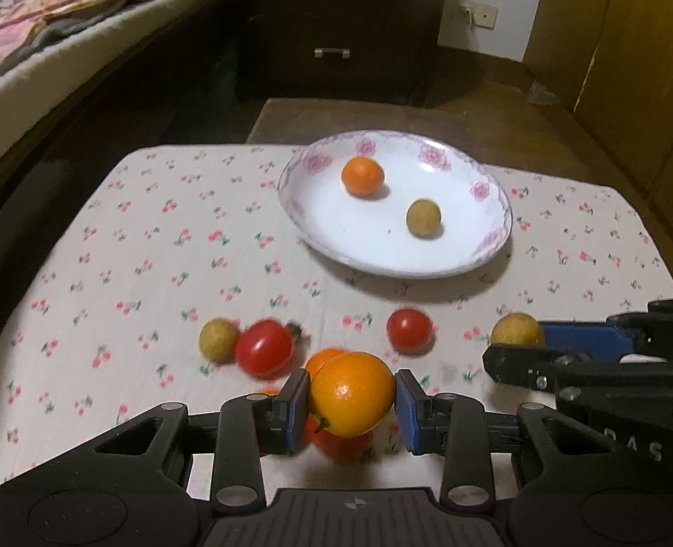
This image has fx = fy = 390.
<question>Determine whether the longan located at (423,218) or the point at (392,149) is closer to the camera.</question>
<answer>the longan located at (423,218)</answer>
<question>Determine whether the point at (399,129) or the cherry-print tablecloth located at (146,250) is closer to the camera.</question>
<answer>the cherry-print tablecloth located at (146,250)</answer>
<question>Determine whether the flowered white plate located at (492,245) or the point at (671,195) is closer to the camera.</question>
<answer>the flowered white plate located at (492,245)</answer>
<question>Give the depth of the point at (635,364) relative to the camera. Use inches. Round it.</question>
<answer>4in</answer>
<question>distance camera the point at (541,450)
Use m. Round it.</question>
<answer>0.07m</answer>
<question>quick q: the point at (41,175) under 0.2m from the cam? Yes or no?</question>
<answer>no</answer>
